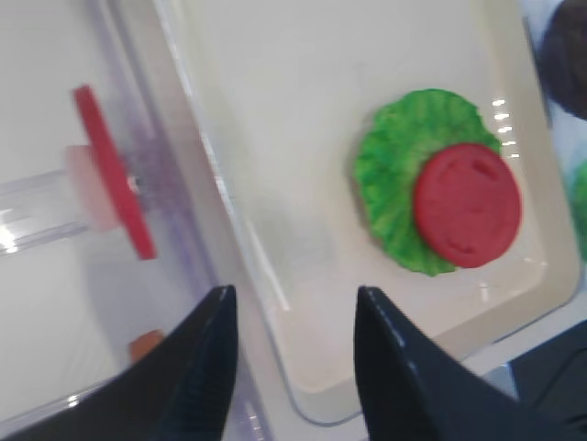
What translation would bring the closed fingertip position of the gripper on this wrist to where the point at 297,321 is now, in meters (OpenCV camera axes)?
(0.001, 0.048, 0.162)

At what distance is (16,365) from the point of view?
0.760 feet

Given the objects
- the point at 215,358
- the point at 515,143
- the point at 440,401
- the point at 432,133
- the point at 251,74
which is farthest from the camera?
the point at 515,143

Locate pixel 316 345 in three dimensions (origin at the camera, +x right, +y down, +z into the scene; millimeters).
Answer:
(14, 93, 289)

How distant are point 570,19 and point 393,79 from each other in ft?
0.448

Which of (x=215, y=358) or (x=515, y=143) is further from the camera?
(x=515, y=143)

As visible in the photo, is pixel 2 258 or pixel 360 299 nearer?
pixel 360 299

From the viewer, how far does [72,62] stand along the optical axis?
238mm

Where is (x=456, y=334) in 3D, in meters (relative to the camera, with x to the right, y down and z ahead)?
(0.117, 0.097, 0.326)

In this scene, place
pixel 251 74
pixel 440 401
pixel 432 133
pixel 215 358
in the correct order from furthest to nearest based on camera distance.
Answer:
pixel 432 133
pixel 251 74
pixel 215 358
pixel 440 401

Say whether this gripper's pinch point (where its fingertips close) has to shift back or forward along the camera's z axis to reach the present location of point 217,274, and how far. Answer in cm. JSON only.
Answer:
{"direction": "forward", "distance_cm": 14.5}

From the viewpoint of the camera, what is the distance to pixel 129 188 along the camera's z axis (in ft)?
0.562

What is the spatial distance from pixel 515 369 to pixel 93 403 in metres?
0.375

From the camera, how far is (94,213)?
0.202 m

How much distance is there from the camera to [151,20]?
25.1cm

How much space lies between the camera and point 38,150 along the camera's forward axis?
0.764ft

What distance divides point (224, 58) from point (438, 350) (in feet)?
0.733

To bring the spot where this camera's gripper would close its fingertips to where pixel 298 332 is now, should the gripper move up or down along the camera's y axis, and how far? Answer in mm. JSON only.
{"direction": "down", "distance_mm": 55}

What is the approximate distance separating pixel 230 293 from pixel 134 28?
19.3 centimetres

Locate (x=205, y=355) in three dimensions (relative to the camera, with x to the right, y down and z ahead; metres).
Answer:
(-0.017, 0.029, 0.085)

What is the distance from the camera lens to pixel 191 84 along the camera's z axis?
0.259m

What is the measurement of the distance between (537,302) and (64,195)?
33.7 centimetres

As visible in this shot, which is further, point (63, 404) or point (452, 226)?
point (452, 226)

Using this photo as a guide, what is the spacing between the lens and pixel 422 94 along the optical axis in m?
0.294

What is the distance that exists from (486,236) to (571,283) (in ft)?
0.370

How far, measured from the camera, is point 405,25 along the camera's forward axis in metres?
0.310

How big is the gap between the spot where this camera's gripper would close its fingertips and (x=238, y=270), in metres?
0.153
